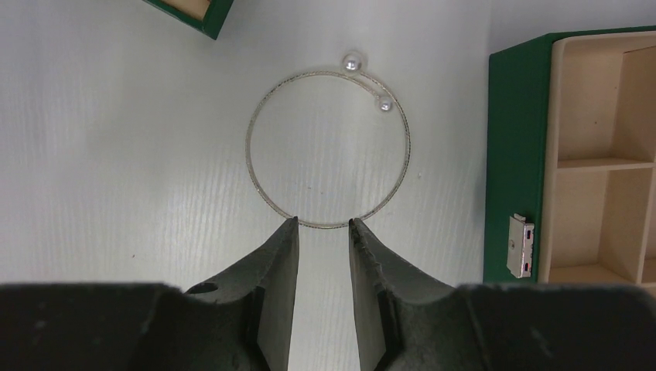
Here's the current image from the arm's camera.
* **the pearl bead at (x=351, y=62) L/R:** Right
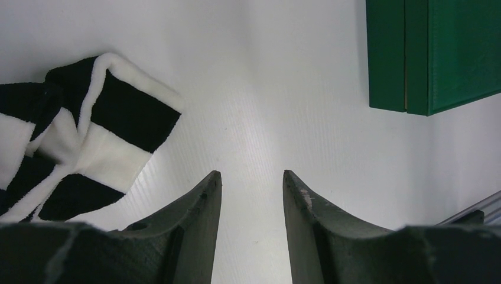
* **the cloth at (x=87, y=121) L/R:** Left
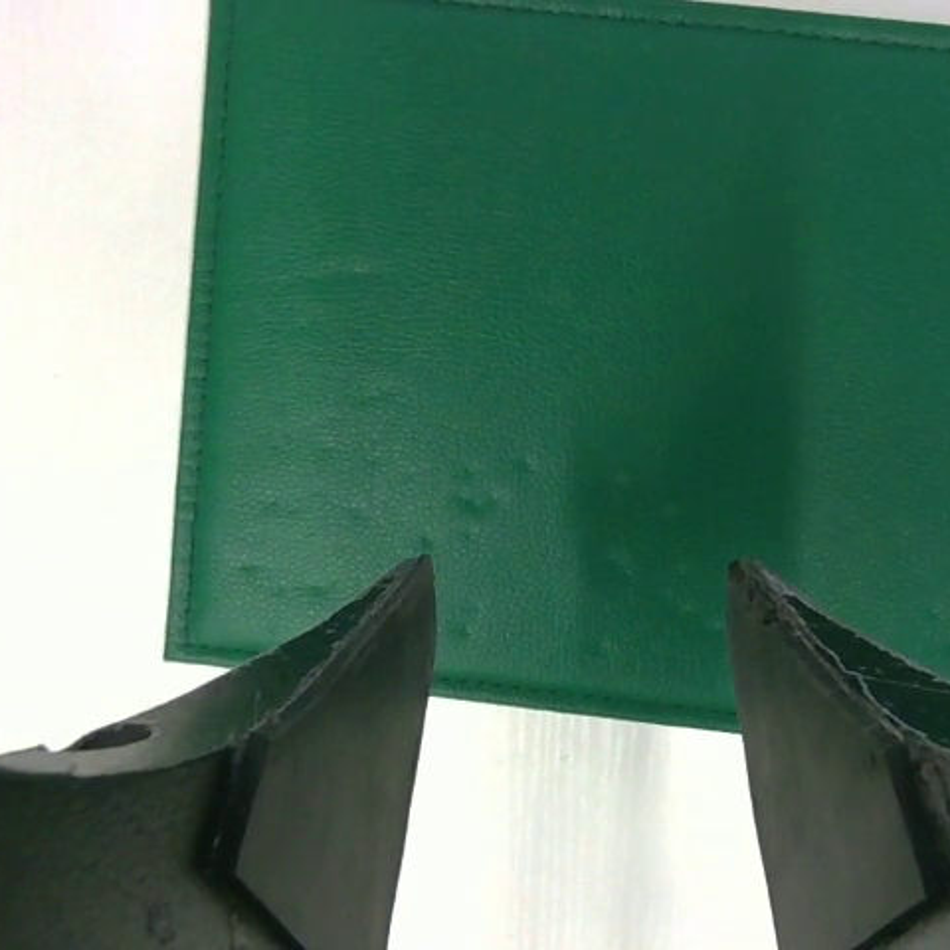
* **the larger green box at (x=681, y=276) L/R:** Right
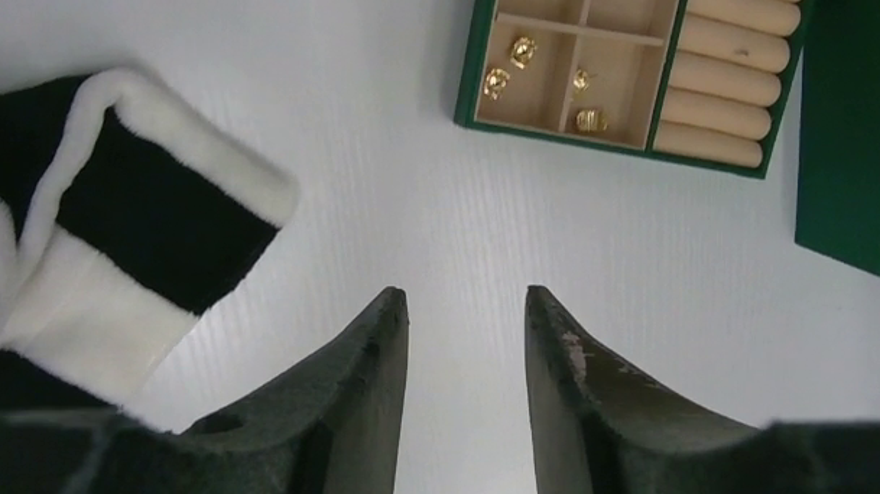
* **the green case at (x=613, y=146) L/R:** Right
